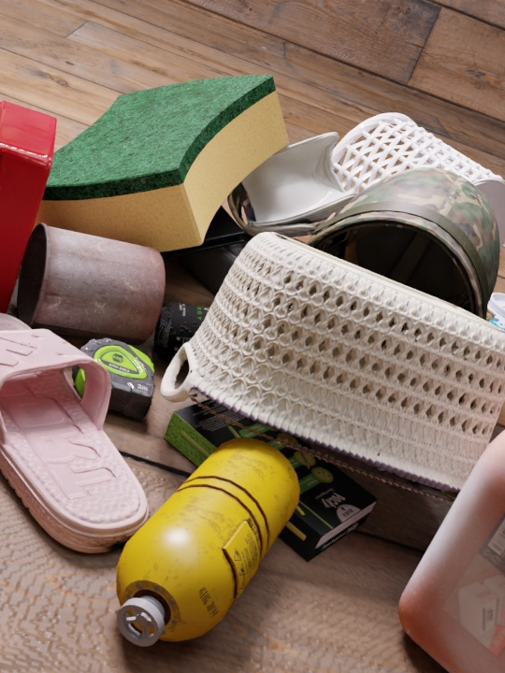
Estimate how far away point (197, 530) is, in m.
0.48
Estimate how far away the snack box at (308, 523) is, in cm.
65.2
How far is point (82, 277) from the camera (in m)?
0.69
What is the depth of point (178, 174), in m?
0.82
